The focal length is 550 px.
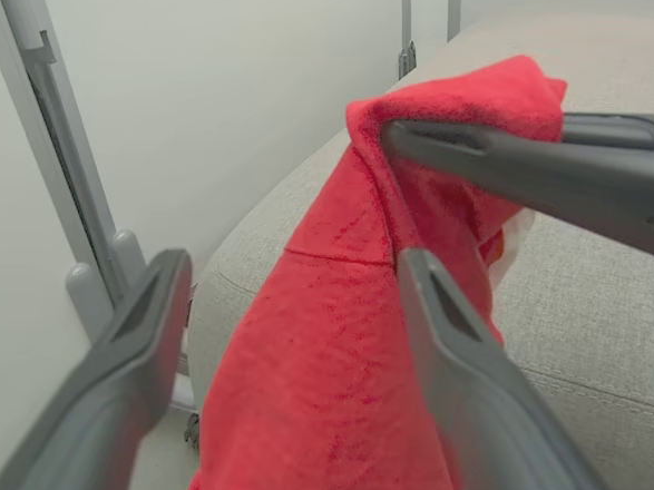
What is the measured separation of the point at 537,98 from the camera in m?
0.145

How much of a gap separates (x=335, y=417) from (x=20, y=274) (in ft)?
1.835

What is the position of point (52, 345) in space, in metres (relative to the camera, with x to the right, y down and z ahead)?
(-0.331, 0.122, 0.653)

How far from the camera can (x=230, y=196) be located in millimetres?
936

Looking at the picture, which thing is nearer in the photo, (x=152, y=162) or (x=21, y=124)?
(x=21, y=124)

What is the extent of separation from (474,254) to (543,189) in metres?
0.034

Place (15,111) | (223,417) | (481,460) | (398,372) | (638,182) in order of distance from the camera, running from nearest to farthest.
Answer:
(481,460), (638,182), (398,372), (223,417), (15,111)

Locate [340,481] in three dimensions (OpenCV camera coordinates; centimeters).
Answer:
(0.4, 6.6, 15.5)

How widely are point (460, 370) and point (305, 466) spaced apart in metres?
0.094

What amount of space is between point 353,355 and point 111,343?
8.2 cm

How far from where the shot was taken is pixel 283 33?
987 millimetres

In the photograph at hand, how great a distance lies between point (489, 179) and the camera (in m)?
0.147

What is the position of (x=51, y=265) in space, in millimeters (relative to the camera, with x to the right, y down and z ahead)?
(-321, 24, 630)

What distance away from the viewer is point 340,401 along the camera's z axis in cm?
15.4

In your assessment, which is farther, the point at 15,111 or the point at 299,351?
the point at 15,111

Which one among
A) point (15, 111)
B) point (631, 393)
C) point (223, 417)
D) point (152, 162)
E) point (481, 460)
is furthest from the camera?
point (152, 162)

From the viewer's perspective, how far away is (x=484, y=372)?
76 mm

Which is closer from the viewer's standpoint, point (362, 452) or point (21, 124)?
point (362, 452)

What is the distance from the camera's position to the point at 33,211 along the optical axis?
0.598 m

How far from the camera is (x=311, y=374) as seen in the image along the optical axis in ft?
0.516

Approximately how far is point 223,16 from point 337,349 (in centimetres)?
79.2

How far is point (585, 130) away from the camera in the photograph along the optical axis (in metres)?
0.142

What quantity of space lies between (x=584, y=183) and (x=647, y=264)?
270 mm
